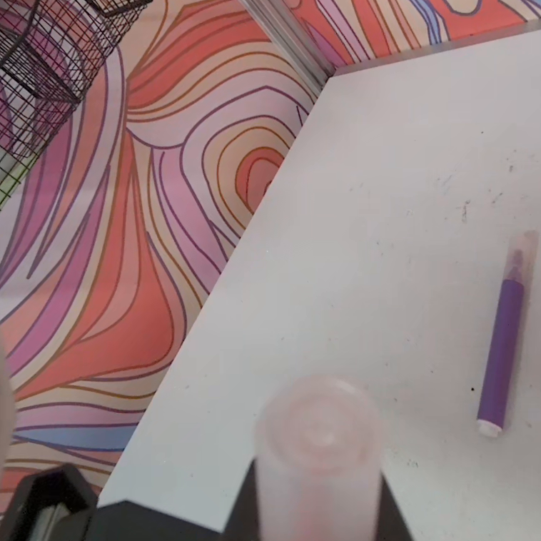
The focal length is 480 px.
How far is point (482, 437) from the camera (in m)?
0.30
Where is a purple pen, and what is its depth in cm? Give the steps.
Location: (502, 345)
Endpoints: (489, 435), (524, 232)
Size in pixels = √((524 - 489)² + (435 - 232)²) = 206 px
Physical size ≈ 13.9 cm
Depth = focal length × physical size / size in pixels = 480 × 13.9 / 206 = 32.4 cm
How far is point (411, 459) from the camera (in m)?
0.33
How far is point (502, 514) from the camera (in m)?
0.27
